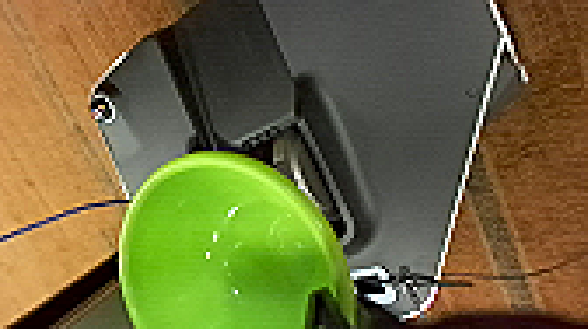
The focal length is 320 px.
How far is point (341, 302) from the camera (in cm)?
11.9
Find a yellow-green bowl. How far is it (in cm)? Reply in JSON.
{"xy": [218, 253], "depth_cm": 16.2}
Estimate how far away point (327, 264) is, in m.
0.130
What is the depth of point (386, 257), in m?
0.412
